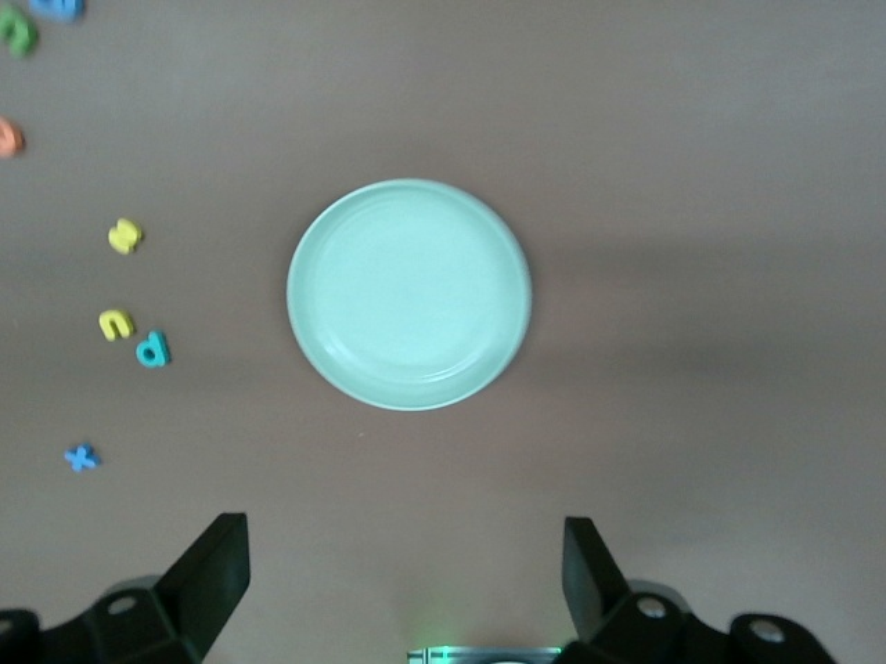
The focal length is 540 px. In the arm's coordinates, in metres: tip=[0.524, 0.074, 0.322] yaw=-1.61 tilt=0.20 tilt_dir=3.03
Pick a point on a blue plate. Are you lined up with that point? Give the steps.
Blue plate: at (410, 291)
Where the gripper would land: (435, 292)
Gap right in the image ≈ -0.021 m
Gap up in the image ≈ 0.000 m
Image right, in the arm's axes = (cos(yaw), sin(yaw)) = (cos(-1.61), sin(-1.61)) = (-0.039, -0.999)
Image up, in the arm's axes = (-sin(yaw), cos(yaw)) = (0.999, -0.039)
Move = gap right × image right + gap up × image up = -0.021 × (-0.039, -0.999) + 0.000 × (0.999, -0.039) = (0.001, 0.021) m
Goal = tip + move = (0.524, 0.074) + (0.001, 0.021) = (0.525, 0.095) m
Length of the move = √(0.001² + 0.021²) = 0.021 m
Lined up (within 0.02 m)? 0.021 ≥ 0.02, so no
